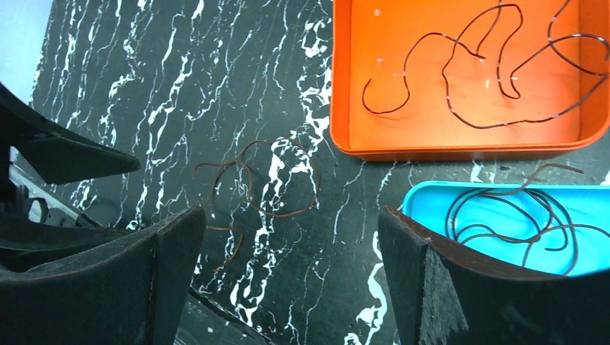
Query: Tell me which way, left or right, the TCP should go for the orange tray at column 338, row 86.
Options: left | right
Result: right
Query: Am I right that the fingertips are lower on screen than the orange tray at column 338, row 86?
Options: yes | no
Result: yes
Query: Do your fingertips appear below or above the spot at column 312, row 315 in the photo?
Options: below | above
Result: above
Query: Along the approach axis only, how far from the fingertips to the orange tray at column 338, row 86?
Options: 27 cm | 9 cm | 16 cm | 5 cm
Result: 16 cm
